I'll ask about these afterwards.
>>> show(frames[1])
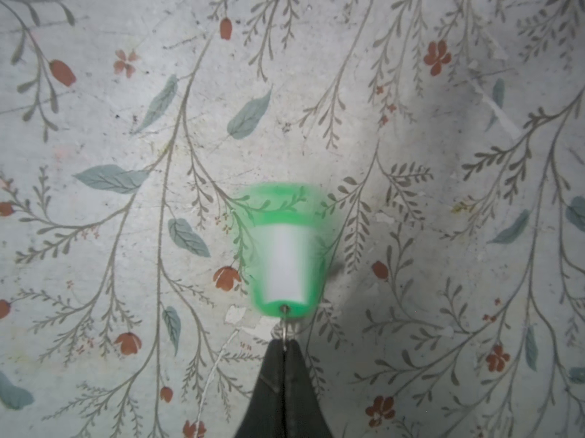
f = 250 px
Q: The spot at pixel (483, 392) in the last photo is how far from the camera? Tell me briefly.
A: The depth is 15.5 cm.
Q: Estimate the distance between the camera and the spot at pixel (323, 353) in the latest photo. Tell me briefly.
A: Approximately 13.6 cm.
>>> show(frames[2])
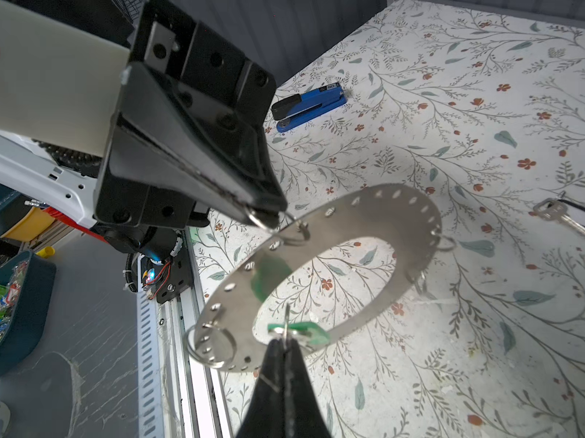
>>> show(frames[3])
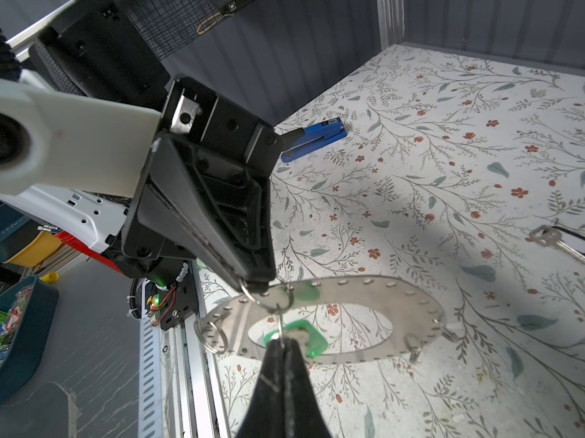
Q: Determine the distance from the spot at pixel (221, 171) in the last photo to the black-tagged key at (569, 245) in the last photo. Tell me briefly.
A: Estimated: 37.7 cm.
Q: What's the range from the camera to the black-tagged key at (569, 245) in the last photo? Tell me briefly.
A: Depth: 28.2 cm.
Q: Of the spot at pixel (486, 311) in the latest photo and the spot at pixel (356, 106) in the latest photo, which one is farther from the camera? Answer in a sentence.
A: The spot at pixel (356, 106) in the latest photo is further.
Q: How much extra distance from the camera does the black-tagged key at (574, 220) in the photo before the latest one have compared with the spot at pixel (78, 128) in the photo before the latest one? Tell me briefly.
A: Around 15.9 cm, I think.
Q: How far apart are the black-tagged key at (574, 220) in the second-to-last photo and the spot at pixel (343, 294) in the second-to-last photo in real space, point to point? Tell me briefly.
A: Best guess: 25.2 cm.
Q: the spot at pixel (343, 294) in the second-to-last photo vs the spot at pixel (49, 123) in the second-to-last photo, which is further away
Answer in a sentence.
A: The spot at pixel (343, 294) in the second-to-last photo is deeper.
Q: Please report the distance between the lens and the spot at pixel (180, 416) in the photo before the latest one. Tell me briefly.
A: Approximately 31.7 cm.
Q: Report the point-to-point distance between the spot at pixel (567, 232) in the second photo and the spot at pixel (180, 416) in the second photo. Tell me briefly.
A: Roughly 48.9 cm.
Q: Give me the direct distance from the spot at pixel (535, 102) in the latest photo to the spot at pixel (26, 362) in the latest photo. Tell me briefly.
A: Looks like 99.9 cm.
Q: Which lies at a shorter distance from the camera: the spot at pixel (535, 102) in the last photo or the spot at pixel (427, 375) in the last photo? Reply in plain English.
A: The spot at pixel (427, 375) in the last photo, by the look of it.
